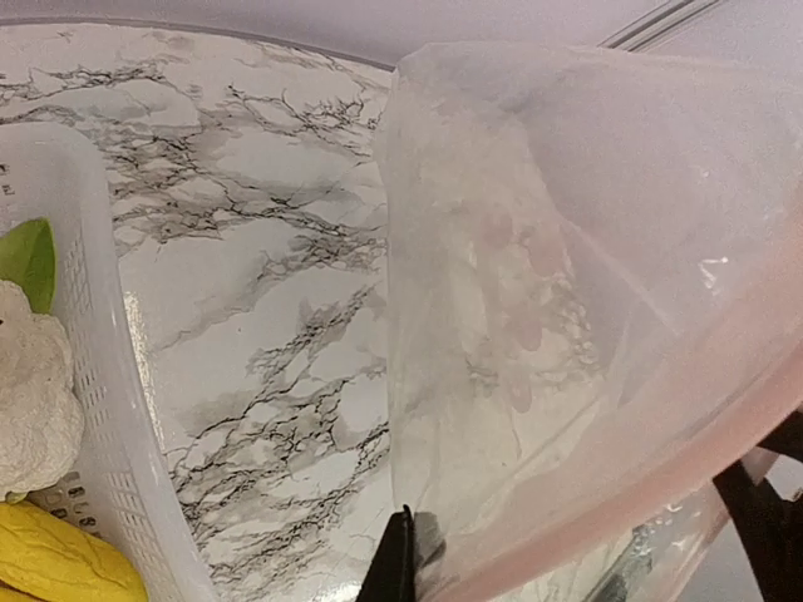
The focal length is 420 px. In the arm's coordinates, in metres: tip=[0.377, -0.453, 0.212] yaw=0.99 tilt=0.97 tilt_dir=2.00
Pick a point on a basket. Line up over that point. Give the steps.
Basket: at (118, 496)
Going straight down, the gripper lands at: (225, 476)
Gap right in the image ≈ -0.069 m
Gap up in the image ≈ -0.013 m
Image right, in the arm's axes = (cos(yaw), sin(yaw)) = (cos(0.99), sin(0.99)) = (0.549, 0.836)
Image up, in the arm's axes = (-sin(yaw), cos(yaw)) = (-0.836, 0.549)
Move = gap right × image right + gap up × image up = -0.069 × (0.549, 0.836) + (-0.013) × (-0.836, 0.549) = (-0.027, -0.065) m
Goal = tip + move = (0.377, -0.453) + (-0.027, -0.065) = (0.350, -0.518) m
Distance to move = √((-0.027)² + (-0.065)²) = 0.070 m
Lined up before the move (within 0.02 m)? 0.070 ≥ 0.02, so no
